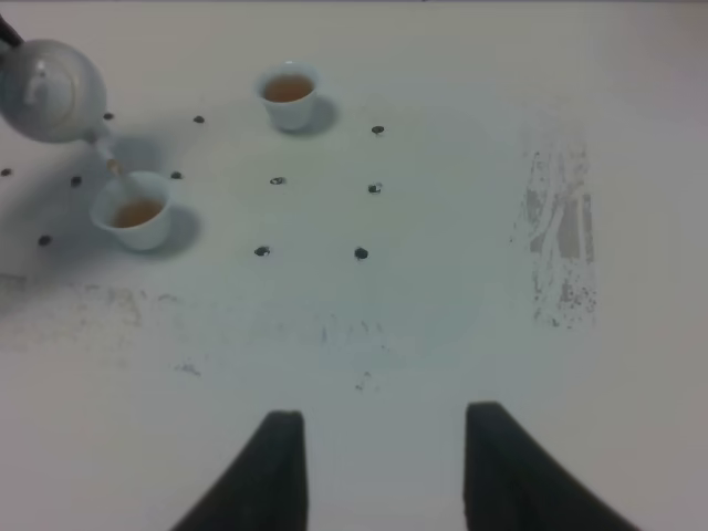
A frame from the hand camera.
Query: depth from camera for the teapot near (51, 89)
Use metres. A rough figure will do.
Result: From the lens, the teapot near (51, 89) is about 0.44 m away.
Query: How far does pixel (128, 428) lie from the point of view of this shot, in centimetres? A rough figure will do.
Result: Along the camera's viewing axis, pixel (128, 428) is 11 cm out.
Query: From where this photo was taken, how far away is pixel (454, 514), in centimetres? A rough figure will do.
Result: The depth of pixel (454, 514) is 35 cm.
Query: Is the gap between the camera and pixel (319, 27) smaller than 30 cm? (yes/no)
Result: No.
